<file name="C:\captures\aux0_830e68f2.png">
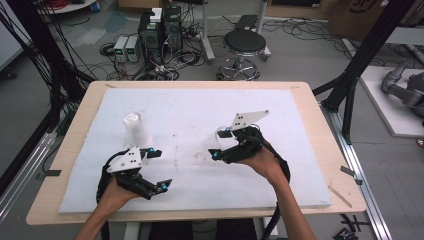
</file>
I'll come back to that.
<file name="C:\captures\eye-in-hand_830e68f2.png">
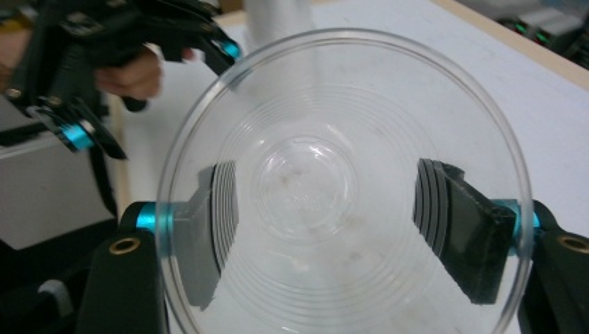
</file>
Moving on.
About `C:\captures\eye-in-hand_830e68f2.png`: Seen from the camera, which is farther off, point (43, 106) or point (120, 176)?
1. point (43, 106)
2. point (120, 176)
2
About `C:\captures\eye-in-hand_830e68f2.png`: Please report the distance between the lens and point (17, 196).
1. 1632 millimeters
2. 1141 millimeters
2
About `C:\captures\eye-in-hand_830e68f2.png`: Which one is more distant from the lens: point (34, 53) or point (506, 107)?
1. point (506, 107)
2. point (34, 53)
1
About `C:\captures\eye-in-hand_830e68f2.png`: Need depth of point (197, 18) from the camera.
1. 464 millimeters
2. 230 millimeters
2
